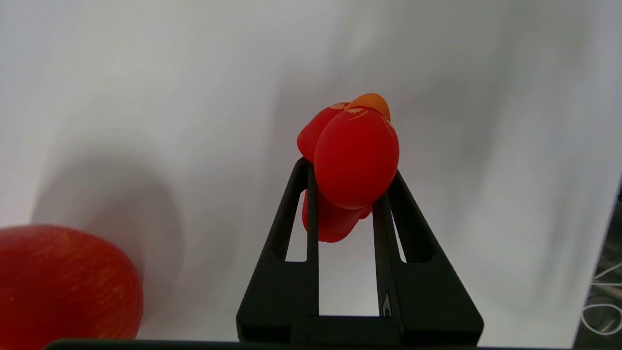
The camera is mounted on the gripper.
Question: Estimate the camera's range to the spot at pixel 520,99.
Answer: It's roughly 17.8cm from the lens.

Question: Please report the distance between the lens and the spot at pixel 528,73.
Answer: About 17.8cm.

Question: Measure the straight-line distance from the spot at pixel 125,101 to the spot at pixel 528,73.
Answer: About 22.8cm, straight-line.

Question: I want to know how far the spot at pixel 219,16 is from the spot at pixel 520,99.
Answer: I'd say 17.7cm.

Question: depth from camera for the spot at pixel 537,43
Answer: It's about 17.8cm away.

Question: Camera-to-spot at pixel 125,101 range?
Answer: Roughly 17.2cm from the viewpoint.

